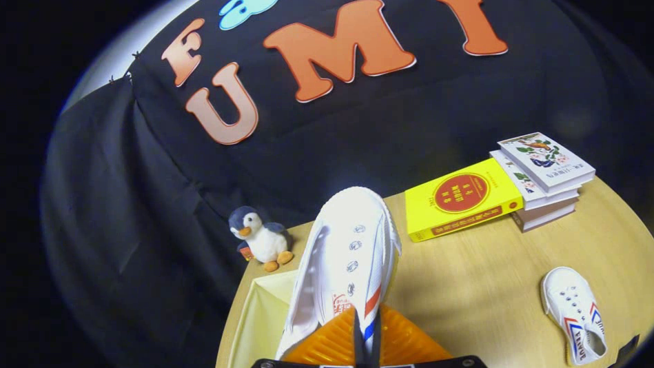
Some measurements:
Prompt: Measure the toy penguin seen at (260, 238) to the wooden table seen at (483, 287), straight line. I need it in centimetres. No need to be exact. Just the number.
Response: 59

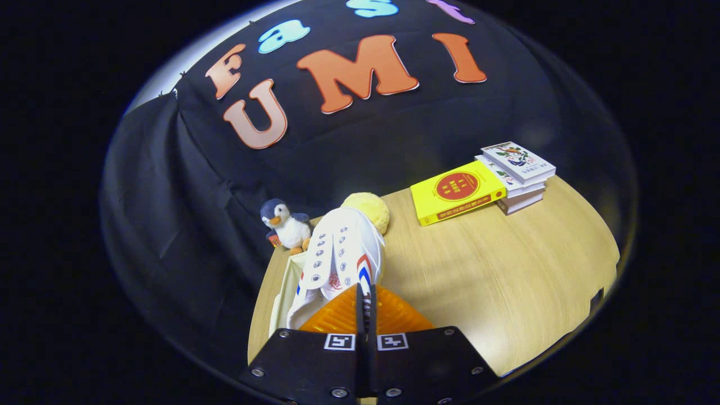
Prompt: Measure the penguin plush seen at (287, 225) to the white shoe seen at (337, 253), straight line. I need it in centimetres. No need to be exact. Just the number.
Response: 49

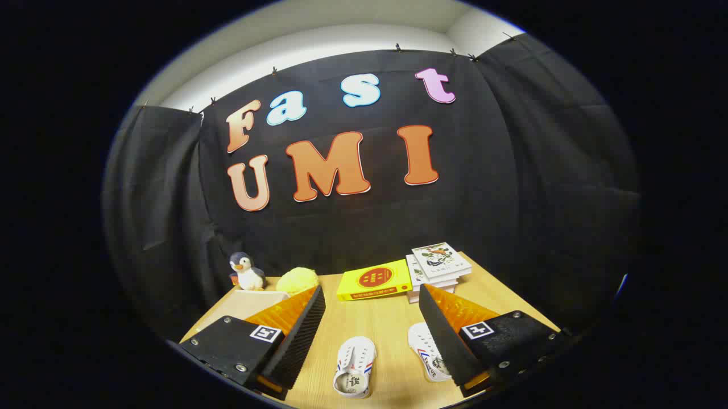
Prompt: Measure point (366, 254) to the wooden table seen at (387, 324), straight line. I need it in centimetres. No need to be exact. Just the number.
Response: 45

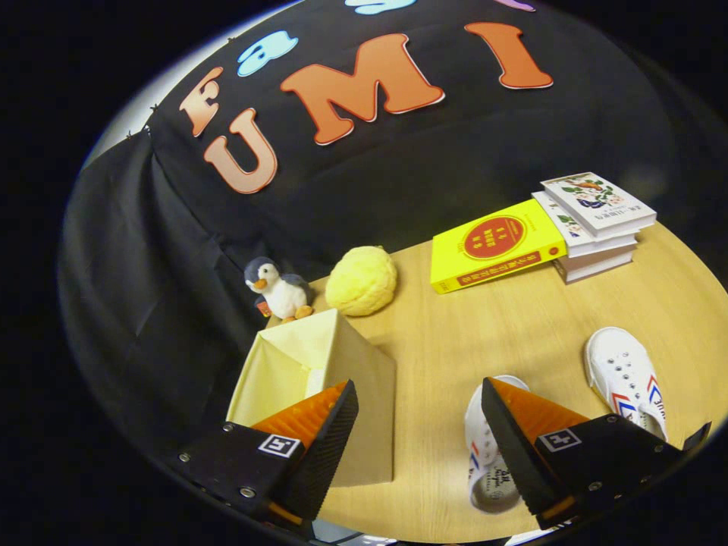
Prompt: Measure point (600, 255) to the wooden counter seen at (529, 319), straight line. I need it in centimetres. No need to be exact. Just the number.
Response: 19

